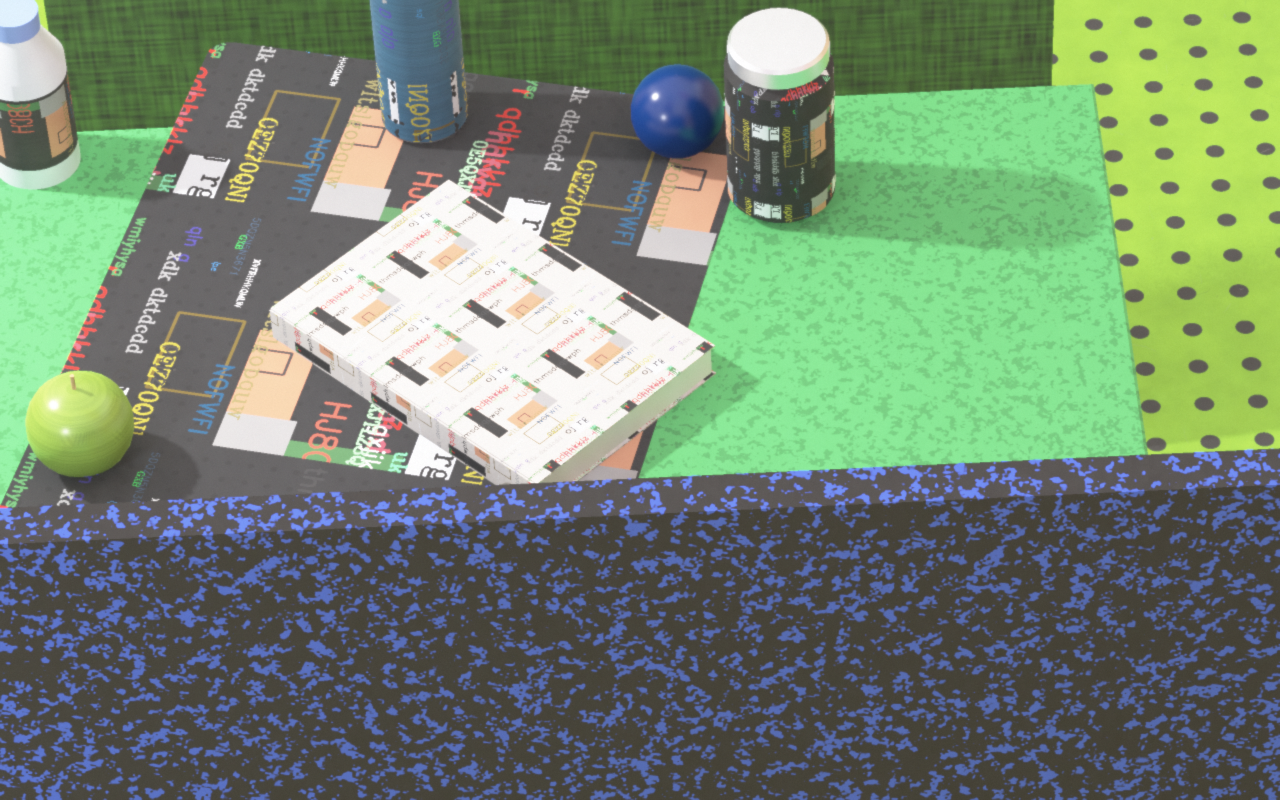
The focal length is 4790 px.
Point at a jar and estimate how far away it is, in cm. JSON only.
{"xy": [780, 116], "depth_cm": 280.2}
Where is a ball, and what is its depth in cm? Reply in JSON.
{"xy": [677, 111], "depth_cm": 287.4}
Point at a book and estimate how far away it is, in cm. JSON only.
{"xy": [492, 342], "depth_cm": 277.3}
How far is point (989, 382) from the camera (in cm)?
276.7
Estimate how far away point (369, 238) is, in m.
2.84
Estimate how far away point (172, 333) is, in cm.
282.1
